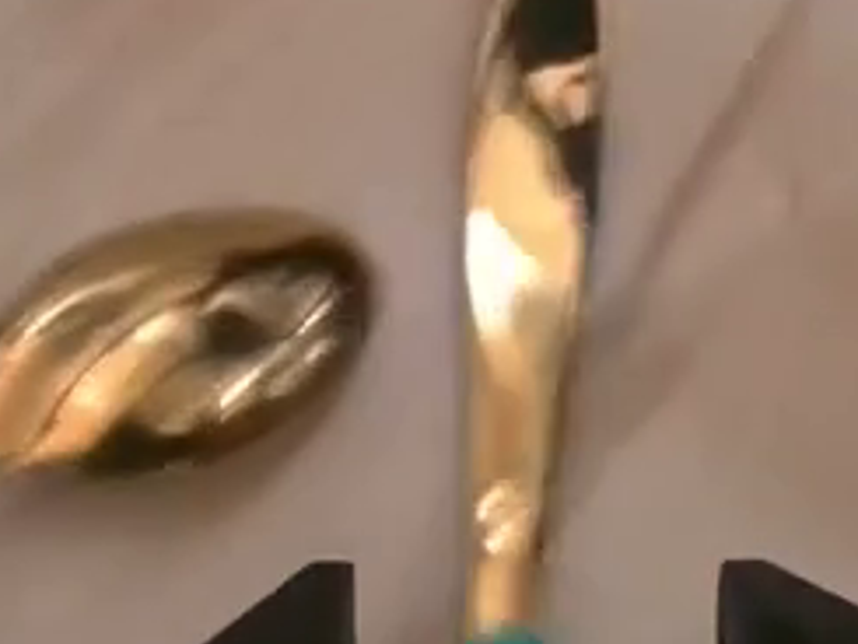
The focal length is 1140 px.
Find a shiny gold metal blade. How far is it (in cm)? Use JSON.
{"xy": [537, 124], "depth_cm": 15.7}
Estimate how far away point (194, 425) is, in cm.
13.3
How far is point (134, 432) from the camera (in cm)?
13.2
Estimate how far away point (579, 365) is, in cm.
14.5
